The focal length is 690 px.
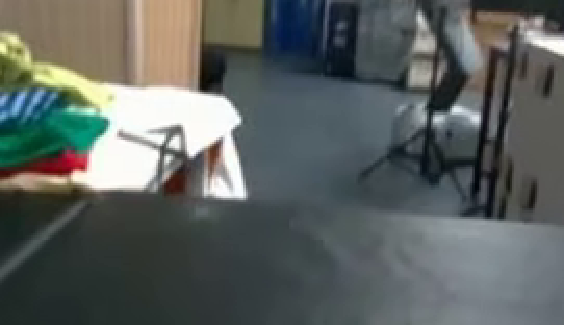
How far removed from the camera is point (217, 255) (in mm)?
608

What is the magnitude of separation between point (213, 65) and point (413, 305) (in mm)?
4883

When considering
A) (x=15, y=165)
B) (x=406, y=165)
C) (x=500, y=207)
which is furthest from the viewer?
(x=406, y=165)

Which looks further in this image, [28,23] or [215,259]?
[28,23]

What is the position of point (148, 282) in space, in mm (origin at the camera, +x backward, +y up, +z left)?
(-554, -98, 107)

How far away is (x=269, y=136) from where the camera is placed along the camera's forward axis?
4.231m

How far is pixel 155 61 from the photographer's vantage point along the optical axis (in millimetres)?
2379

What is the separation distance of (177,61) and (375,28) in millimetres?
4084

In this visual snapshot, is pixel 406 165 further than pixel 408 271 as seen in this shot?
Yes

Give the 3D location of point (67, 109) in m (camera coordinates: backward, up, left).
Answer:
(-0.925, 0.067, 0.280)

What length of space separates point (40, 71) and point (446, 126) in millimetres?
3159

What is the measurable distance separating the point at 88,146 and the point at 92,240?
0.215m

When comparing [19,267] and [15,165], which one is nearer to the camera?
[19,267]

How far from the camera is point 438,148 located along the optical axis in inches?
142.35

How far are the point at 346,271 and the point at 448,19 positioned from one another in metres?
3.339

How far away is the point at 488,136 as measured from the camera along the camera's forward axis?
141.80 inches

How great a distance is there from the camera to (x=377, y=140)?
430.6 cm

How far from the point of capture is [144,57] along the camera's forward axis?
230.7cm

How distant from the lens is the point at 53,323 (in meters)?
0.485

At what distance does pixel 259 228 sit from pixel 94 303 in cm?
19.9

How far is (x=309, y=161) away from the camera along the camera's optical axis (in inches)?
148.66

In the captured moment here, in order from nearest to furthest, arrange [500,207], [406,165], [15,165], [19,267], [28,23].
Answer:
1. [19,267]
2. [15,165]
3. [500,207]
4. [28,23]
5. [406,165]

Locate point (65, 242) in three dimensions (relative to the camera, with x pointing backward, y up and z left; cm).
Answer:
(-62.2, -7.3, 19.4)
